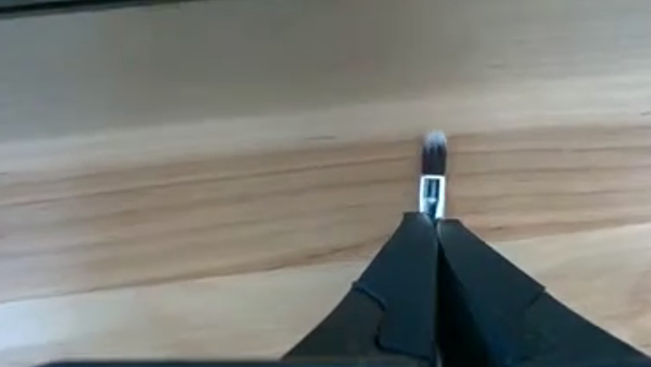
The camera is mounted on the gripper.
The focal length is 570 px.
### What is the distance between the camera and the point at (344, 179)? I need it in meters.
about 0.107 meters

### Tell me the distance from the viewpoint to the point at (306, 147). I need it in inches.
about 4.2 inches

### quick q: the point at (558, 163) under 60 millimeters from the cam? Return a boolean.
false

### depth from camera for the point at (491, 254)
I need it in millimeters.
about 87 millimeters

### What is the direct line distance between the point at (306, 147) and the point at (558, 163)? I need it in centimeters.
about 4.8 centimeters

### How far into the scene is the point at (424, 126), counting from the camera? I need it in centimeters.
about 10.5 centimeters

